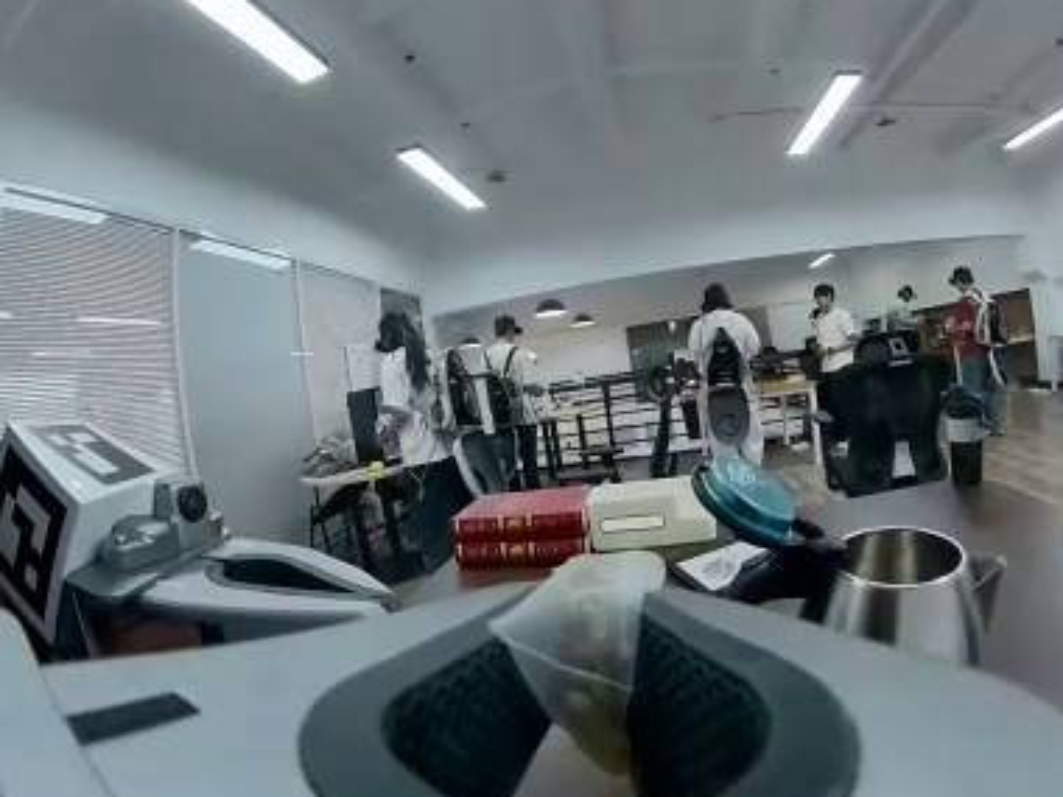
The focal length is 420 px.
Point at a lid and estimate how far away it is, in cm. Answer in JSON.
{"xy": [737, 493], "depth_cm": 26.7}
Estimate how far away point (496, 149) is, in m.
4.360
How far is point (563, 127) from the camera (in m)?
4.142
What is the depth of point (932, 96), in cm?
324.7
